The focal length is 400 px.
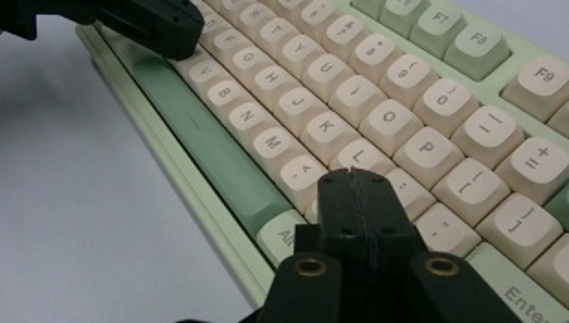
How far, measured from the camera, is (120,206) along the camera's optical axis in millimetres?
192

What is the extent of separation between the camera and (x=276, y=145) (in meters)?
0.153

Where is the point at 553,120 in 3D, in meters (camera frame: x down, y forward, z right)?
(-0.014, 0.128, 0.090)

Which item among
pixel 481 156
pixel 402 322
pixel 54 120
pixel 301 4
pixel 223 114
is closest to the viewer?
pixel 402 322

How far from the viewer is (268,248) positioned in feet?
0.430

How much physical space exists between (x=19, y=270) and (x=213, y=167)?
0.107 meters

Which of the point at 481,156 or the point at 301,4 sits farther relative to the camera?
the point at 301,4

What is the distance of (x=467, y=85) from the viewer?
148mm

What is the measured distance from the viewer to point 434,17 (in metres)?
0.159

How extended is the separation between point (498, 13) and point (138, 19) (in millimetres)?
177

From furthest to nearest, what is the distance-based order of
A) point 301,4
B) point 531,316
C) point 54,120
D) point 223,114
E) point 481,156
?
point 54,120 → point 301,4 → point 223,114 → point 481,156 → point 531,316

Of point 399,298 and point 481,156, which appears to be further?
point 481,156

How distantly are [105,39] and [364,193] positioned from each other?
0.203m

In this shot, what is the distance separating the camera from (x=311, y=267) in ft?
0.226

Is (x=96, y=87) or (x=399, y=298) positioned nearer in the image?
(x=399, y=298)

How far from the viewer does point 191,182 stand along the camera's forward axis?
16.1 centimetres

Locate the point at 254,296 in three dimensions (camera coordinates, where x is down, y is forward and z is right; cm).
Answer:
(4.4, 12.9, -1.0)

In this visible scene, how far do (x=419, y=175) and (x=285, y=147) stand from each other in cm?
5.0

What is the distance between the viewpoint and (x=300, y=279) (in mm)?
64

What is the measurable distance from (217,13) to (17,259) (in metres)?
0.152

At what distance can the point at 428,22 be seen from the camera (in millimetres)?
159

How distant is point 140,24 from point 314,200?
0.110 m

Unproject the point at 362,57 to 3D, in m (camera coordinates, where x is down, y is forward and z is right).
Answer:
(-0.042, 0.162, 0.032)
